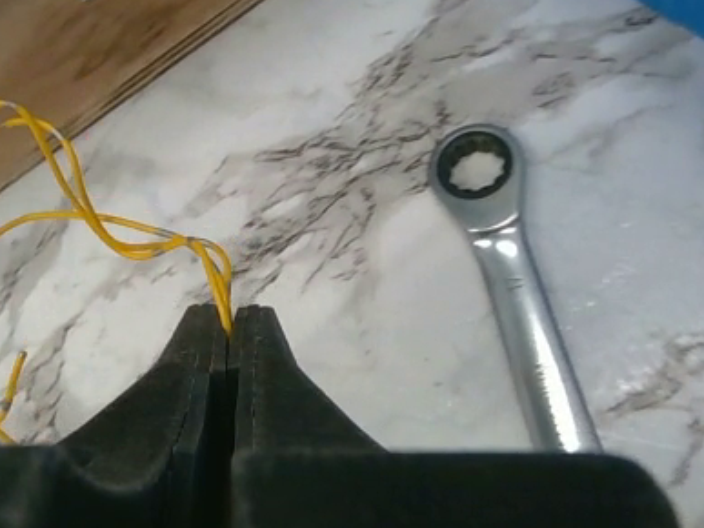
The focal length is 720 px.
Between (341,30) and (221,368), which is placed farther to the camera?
(341,30)

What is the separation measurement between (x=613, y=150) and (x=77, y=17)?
25.7 cm

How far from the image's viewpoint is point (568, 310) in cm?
23.5

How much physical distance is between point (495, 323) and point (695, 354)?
57 mm

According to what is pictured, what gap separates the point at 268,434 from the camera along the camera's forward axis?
0.269 feet

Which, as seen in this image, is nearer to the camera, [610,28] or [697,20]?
[697,20]

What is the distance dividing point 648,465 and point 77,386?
0.207 metres

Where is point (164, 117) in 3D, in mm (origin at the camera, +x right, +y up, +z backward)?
(-85, 67, -315)

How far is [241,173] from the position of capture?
0.958 feet

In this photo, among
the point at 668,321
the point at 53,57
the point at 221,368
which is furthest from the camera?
the point at 53,57

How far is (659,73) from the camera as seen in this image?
0.821ft

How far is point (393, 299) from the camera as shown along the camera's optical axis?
0.833ft

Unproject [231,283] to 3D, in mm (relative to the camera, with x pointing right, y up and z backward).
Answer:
(-47, -7, -276)

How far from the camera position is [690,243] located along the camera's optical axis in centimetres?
23.0

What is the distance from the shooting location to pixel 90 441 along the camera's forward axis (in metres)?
0.077

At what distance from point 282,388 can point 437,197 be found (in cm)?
17.2

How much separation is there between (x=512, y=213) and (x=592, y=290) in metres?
0.035

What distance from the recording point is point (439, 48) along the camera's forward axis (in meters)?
0.281

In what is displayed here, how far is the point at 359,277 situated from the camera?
0.854 ft

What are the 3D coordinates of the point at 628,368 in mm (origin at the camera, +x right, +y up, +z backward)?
(81, -31, -224)

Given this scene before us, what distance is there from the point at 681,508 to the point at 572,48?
155mm

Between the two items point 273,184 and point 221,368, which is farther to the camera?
point 273,184

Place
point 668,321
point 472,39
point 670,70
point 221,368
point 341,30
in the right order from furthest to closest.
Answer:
point 341,30
point 472,39
point 670,70
point 668,321
point 221,368
